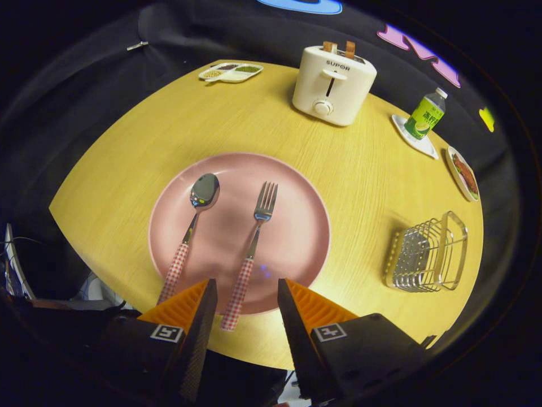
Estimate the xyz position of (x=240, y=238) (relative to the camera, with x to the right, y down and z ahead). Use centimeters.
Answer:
(-3.5, 4.6, 20.6)

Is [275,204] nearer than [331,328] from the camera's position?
No

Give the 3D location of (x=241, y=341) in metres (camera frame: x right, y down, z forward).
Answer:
(-0.028, 0.179, 0.152)

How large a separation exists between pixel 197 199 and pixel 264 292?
0.475 ft

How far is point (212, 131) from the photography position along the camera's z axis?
0.28 m

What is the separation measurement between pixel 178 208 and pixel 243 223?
0.08 metres

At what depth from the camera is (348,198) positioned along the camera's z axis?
0.25 m

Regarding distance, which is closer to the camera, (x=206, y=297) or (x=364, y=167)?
(x=206, y=297)

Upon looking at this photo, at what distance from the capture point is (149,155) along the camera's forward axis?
25.5cm

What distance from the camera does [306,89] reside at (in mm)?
260

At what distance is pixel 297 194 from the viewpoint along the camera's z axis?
226mm

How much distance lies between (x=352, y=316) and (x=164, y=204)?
0.23 metres

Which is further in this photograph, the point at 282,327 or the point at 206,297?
the point at 282,327

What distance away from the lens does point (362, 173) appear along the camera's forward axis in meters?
0.27

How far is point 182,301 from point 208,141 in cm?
26.6

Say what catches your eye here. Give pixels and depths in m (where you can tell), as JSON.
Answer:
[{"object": "spoon", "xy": [192, 226], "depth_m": 0.198}, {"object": "sectioned snack dish", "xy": [230, 71]}, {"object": "green bottle", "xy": [425, 116]}, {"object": "pink plate", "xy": [296, 193], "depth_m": 0.227}, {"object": "fork", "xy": [254, 237], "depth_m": 0.203}, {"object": "white toaster", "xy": [333, 84], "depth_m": 0.221}]

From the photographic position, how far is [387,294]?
18.8cm

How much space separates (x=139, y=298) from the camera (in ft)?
0.54
